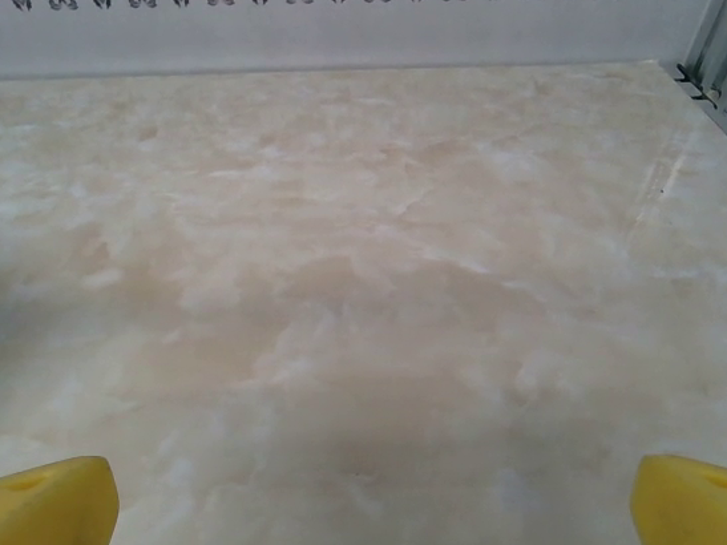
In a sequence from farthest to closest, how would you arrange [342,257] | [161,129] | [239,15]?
[239,15], [161,129], [342,257]

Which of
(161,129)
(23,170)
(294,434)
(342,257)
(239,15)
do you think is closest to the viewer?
(294,434)

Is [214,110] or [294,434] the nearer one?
[294,434]

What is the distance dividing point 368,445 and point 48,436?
0.388 ft

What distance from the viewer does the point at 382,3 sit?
16.05 inches

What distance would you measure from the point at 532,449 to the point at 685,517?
0.111m

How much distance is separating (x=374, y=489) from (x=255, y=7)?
371 mm

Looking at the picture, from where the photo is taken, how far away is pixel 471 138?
0.332m

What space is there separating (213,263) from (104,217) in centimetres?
7.6

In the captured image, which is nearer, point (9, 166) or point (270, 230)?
point (270, 230)

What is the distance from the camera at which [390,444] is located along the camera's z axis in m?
0.187

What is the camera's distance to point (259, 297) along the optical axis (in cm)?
23.9

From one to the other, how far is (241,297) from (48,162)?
177mm

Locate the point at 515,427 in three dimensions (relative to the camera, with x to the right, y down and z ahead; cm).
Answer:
(5.6, 5.7, 19.1)

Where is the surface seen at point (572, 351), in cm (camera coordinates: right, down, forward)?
(8.7, 3.3, 21.5)

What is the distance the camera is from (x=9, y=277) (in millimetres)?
251

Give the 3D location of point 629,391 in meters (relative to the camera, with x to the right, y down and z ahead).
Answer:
(0.104, 0.047, 0.200)

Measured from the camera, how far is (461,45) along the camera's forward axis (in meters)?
0.427

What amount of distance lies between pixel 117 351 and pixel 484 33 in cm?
36.3

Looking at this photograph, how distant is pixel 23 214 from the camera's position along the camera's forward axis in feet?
0.936

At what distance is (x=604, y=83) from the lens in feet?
1.259

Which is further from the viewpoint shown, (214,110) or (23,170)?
(214,110)

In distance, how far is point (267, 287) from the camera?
0.796 feet
